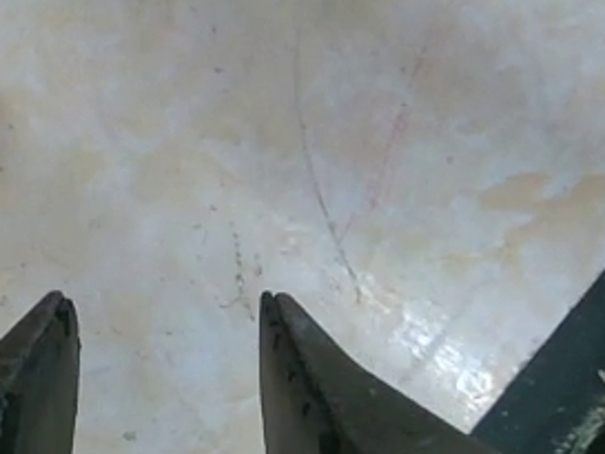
Is it more than 20 cm from the camera to pixel [408, 69]?
=> yes
Please report the distance between the lens and pixel [510, 18]. I need it in cm. Round it.
=> 36 cm
Give me the range from the camera to pixel [599, 209]. I need it in cm. Round it.
=> 35 cm
